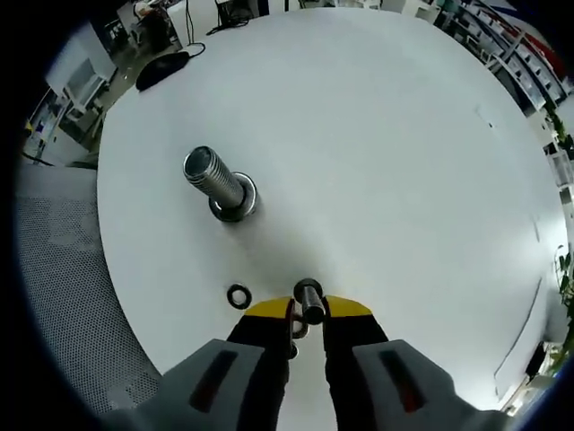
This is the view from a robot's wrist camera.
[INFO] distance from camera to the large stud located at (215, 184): 9.0 cm
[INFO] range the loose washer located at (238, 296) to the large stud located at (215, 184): 9.2 cm
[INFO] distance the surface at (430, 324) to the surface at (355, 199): 14.9 cm
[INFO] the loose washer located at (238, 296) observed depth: 13.4 cm
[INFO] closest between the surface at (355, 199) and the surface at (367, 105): the surface at (355, 199)
